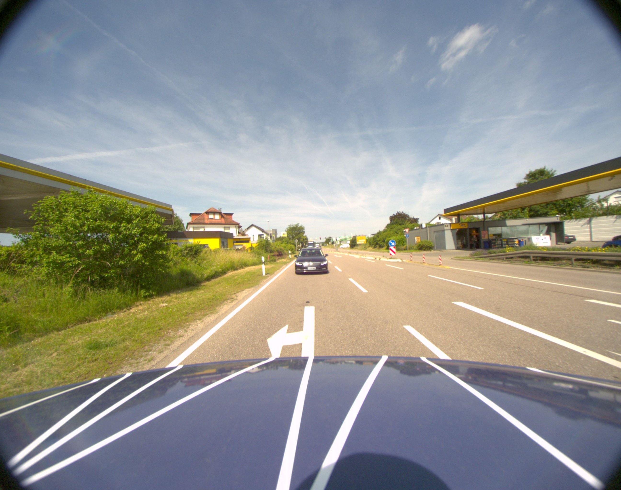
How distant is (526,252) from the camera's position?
13.8 m

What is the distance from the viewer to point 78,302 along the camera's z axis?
562cm

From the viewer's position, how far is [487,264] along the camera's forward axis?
586 inches

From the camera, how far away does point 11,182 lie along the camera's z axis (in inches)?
424

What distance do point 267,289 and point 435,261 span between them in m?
15.5

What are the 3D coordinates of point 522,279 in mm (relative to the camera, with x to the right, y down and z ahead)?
(8869, 1337, 9162)

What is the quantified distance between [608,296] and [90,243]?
14536 mm

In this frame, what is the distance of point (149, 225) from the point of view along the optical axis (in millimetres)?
7254

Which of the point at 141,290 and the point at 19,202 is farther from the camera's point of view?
the point at 19,202

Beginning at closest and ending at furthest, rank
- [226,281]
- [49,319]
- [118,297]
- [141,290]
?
[49,319]
[118,297]
[141,290]
[226,281]

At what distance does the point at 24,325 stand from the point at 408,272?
13.5 meters

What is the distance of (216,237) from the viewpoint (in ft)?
103

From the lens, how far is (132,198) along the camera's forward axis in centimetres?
1731

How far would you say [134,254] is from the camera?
6959mm

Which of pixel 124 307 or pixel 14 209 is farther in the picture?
pixel 14 209

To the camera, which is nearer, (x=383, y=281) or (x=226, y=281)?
(x=383, y=281)

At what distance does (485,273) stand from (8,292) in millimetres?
17173

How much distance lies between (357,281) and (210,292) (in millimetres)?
6123

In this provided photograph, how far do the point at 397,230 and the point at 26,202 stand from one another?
5296 centimetres

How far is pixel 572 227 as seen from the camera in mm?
29599

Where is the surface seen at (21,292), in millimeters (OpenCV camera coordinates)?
(-7017, 1099, 5274)

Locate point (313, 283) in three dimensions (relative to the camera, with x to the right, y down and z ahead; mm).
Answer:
(85, 1604, 9710)

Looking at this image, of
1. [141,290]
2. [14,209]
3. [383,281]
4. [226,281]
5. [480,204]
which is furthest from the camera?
[480,204]
